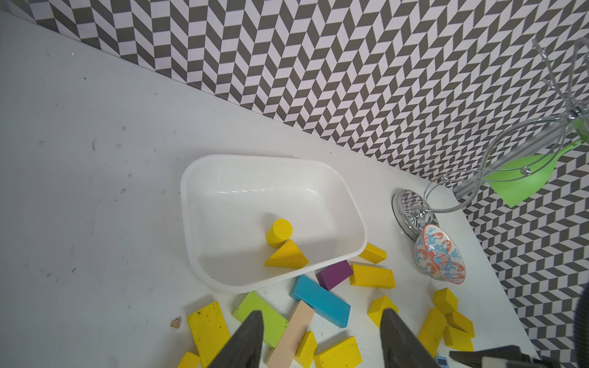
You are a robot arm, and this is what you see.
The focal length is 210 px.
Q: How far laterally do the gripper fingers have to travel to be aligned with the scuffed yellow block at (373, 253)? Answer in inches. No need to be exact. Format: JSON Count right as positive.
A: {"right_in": 5}
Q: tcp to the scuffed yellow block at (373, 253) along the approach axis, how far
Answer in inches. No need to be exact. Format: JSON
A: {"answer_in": 9}
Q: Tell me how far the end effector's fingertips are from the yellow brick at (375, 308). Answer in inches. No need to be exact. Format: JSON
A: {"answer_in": 11}
